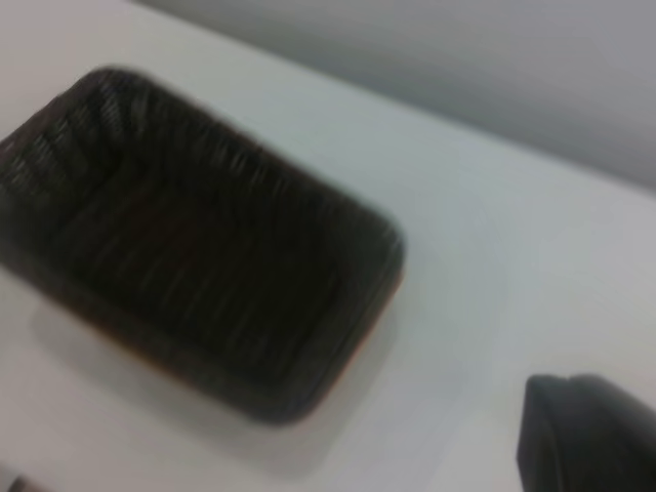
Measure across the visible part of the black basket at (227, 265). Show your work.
True size: about 20.0 cm
Edge pixels: (122, 343), (243, 138)
Size in pixels = sqrt((243 - 122)^2 + (343 - 138)^2) = 238 px
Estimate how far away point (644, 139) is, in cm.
66.5
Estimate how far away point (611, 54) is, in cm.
60.8
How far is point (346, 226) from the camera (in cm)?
53.3
